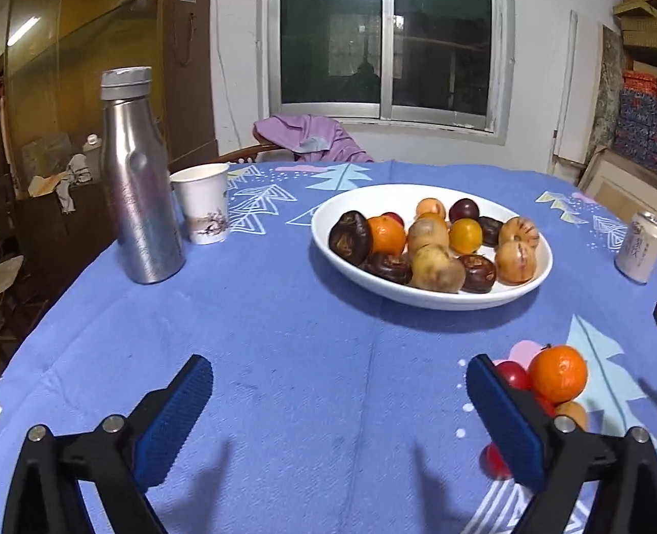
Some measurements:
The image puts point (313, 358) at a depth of 21.3 cm.
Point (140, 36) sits 75.7 cm from the camera.
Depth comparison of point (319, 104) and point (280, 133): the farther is point (319, 104).
